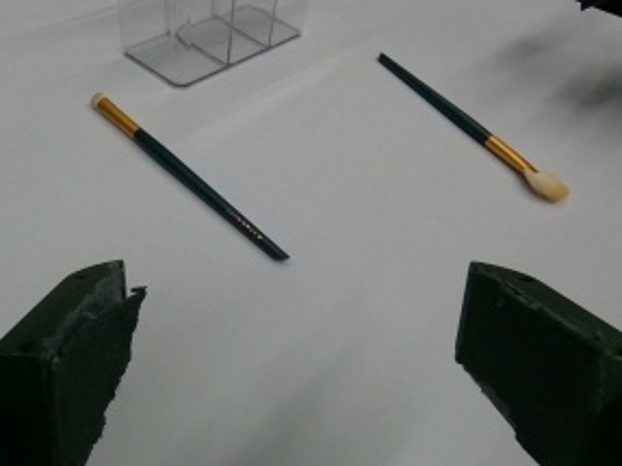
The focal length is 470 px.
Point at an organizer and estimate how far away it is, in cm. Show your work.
Position in the image: (187, 37)
Opposite edges: (124, 43), (280, 43)
Size in the image = 280 - 124 = 156 px
Physical size ≈ 10.8 cm
Distance = focal length · physical size / size in the image = 470 · 10.8 / 156 = 32.5 cm
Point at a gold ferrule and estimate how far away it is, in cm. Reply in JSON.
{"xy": [105, 107], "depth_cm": 26.5}
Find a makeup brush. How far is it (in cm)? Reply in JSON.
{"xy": [545, 183], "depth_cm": 26.4}
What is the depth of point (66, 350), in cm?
7.0
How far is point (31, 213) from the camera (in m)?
0.22
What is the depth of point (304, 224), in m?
0.23
